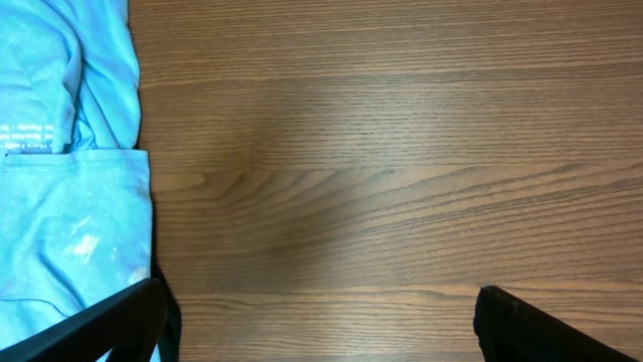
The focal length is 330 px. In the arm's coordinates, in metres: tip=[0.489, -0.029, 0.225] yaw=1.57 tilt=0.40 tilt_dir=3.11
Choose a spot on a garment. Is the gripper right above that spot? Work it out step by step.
Garment: pixel (74, 172)
Going straight down, the gripper lands at: (318, 202)
Error right in the image: about -0.220 m
Error up in the image: about 0.029 m
Image right, in the arm's axes = (cos(yaw), sin(yaw)) = (cos(1.57), sin(1.57)) = (0.001, 1.000)
Image up, in the arm's axes = (-sin(yaw), cos(yaw)) = (-1.000, 0.001)
Move = error right * image right + error up * image up = -0.220 * (0.001, 1.000) + 0.029 * (-1.000, 0.001) = (-0.029, -0.220) m
Goal = tip + move = (0.489, -0.029) + (-0.029, -0.220) = (0.460, -0.249) m
Distance to move = sqrt((-0.029)^2 + (-0.220)^2) = 0.222 m
Lined up (within 0.02 m)? 0.222 >= 0.02, so no
